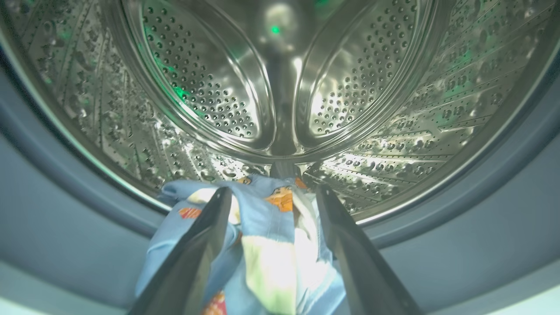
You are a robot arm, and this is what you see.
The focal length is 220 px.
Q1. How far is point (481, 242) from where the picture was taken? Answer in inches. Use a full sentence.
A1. The camera sees point (481, 242) at a depth of 4.7 inches.

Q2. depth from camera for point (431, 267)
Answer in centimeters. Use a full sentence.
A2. The depth of point (431, 267) is 13.0 centimeters.

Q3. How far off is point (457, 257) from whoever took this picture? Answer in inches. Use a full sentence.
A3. The distance between the lens and point (457, 257) is 4.9 inches.

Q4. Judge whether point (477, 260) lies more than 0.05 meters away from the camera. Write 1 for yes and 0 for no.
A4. 1

